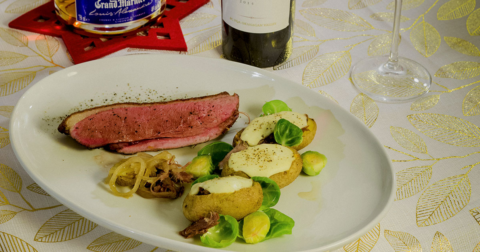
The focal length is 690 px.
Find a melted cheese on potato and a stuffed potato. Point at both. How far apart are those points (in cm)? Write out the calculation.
Melted cheese on potato: pixel (262, 160), depth ≈ 58.0 cm
Stuffed potato: pixel (267, 127), depth ≈ 62.2 cm
Offset across the image ≈ 2.9 cm
Depth offset = 62.2 - 58.0 = 4.2 cm
Straight-line distance = √(offset across the image² + depth offset²) = √(2.9² + 4.2²) = 5.1 cm
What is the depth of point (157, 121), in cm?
65.2
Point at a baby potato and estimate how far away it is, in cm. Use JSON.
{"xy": [271, 139], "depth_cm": 61.7}
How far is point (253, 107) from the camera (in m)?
0.69
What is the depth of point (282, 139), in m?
0.60
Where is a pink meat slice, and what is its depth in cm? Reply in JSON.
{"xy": [154, 122], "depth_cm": 65.0}
